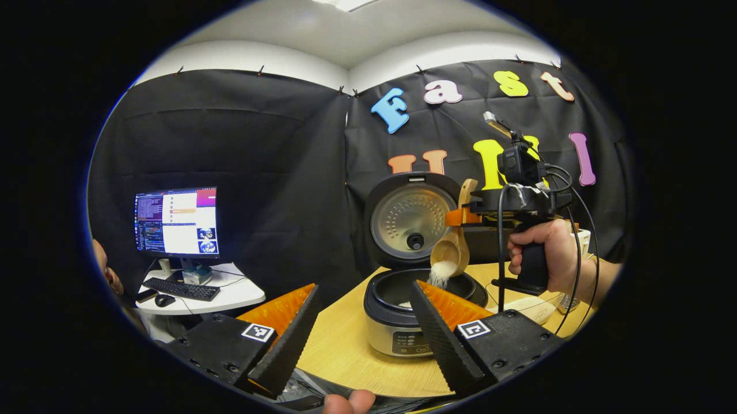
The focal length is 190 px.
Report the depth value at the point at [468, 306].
89 millimeters

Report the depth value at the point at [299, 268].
862 millimeters

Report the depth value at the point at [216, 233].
476 millimeters

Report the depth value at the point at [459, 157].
739 millimeters

